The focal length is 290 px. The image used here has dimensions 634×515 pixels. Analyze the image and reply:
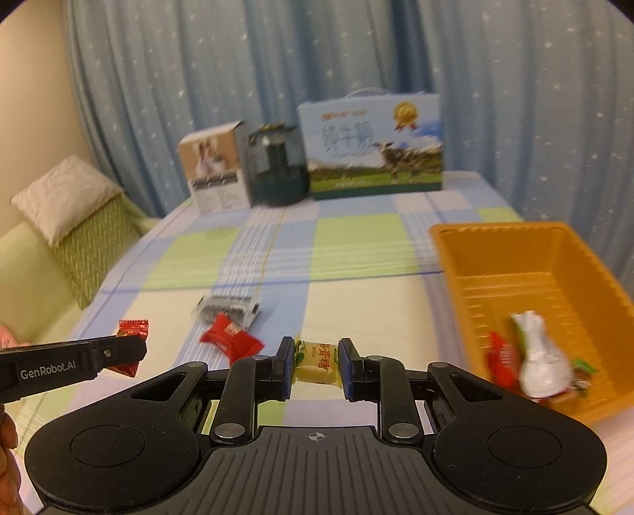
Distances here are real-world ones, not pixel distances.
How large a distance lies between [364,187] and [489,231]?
0.31 metres

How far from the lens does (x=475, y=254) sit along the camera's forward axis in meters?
0.33

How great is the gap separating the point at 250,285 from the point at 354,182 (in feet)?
1.01

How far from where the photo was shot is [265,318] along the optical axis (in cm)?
35.3

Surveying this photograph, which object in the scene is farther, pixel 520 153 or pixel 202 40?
pixel 202 40

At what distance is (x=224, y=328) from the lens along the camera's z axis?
1.012ft

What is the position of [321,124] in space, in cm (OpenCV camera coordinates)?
(1.1, -28.4, 51.2)

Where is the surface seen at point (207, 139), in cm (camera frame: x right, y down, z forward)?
(-22.5, -27.9, 54.0)

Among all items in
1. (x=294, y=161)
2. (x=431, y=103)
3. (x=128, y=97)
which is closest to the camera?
(x=431, y=103)

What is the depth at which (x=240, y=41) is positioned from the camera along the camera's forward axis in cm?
67.1

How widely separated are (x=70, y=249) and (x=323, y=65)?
113.5 centimetres

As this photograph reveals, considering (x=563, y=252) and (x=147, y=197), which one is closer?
(x=563, y=252)

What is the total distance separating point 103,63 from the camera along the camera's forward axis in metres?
0.84

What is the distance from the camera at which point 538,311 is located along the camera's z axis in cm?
27.7

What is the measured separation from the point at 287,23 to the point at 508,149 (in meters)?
0.69

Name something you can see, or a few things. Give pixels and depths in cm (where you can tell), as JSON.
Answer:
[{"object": "black-and-clear packet", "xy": [228, 309]}, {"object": "orange tray", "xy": [527, 254], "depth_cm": 31.9}, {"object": "larger red candy", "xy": [230, 341], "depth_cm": 29.7}, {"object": "yellow candy", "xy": [317, 361], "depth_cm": 12.9}, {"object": "red packet", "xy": [501, 359], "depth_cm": 19.1}, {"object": "white packet", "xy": [539, 357], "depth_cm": 20.1}]

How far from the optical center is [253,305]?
34.6 centimetres

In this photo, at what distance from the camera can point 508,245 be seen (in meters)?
0.32
